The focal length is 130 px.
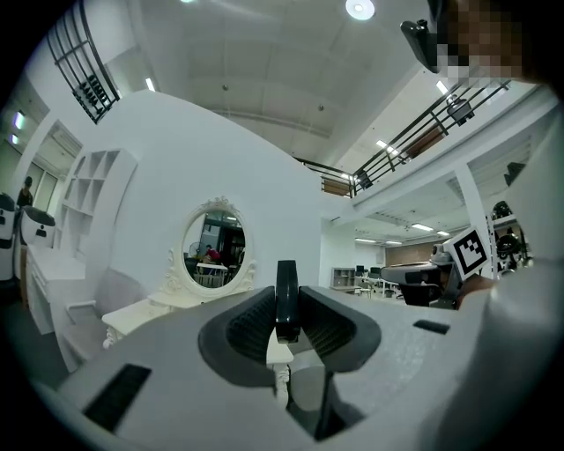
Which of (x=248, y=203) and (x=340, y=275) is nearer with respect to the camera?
(x=248, y=203)

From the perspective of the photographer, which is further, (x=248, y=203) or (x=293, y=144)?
(x=293, y=144)

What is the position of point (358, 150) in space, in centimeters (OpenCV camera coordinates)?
(282.1, -280.5, 434.9)

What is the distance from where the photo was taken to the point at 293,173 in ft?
3.974

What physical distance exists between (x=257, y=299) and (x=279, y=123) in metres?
5.453

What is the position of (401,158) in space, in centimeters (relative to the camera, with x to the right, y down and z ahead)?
(264.2, -147.5, 225.2)

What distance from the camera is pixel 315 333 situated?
3.17 inches

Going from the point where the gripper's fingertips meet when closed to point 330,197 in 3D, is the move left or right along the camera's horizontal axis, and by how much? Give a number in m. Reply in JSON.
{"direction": "right", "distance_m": 1.159}

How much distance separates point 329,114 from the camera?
136.50 inches

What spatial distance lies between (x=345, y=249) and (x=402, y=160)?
299.2 cm

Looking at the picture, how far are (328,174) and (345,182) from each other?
2.020ft

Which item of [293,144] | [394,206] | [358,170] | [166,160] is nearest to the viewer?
[166,160]

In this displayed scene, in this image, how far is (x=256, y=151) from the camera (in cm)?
117.2

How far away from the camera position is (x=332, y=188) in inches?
135.93

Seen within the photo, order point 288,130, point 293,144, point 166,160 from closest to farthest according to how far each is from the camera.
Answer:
point 166,160 < point 288,130 < point 293,144

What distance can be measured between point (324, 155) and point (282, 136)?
1.929 m

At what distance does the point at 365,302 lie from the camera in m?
0.073

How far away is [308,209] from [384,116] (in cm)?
452.2

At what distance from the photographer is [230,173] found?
1.058m

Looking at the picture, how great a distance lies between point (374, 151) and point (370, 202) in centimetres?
295.5

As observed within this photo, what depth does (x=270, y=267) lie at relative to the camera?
95.8cm

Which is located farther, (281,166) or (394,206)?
(394,206)

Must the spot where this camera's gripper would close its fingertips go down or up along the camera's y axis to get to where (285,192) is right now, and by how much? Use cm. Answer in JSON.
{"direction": "up", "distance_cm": 32.0}

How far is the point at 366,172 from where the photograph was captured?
10.554ft

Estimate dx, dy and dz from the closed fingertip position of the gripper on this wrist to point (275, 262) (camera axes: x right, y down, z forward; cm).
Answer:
(-7.8, 24.7, 86.4)

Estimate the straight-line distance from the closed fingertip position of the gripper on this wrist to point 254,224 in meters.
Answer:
0.928

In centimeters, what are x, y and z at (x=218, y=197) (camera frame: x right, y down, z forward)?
(-47.9, -18.3, 89.0)
